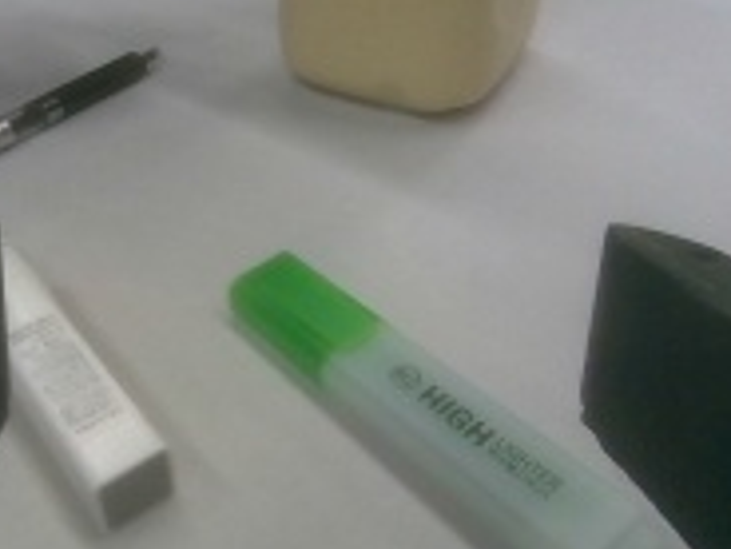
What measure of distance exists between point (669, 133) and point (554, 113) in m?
0.039

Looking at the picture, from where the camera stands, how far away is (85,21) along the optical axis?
37.9cm

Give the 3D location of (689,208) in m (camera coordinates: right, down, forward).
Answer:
(0.099, -0.021, 0.289)

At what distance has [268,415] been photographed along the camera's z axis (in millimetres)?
221

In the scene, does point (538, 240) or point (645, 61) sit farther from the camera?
point (645, 61)

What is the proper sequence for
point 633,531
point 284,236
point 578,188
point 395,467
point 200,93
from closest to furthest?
point 633,531 → point 395,467 → point 284,236 → point 578,188 → point 200,93

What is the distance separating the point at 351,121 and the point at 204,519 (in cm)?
17.0

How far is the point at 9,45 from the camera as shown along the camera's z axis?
14.21 inches

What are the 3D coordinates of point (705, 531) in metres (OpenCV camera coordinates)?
(0.031, 0.024, 0.090)

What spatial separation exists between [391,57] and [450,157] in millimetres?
43

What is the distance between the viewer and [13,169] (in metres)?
0.293

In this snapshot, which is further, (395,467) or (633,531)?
(395,467)

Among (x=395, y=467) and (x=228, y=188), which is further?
(x=228, y=188)

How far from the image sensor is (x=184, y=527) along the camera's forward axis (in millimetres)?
197

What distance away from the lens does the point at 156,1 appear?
1.297ft

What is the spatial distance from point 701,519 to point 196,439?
0.146 m

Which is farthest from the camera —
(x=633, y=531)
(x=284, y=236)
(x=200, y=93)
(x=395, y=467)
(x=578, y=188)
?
(x=200, y=93)

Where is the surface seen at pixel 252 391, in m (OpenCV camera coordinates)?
(-0.030, 0.030, 0.226)

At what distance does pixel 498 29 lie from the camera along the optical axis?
1.007 ft

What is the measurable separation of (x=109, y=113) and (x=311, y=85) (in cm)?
8.1

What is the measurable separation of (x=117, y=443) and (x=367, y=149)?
15.7cm

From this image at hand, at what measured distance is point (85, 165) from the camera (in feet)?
0.975

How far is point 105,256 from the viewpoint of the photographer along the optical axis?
0.861ft
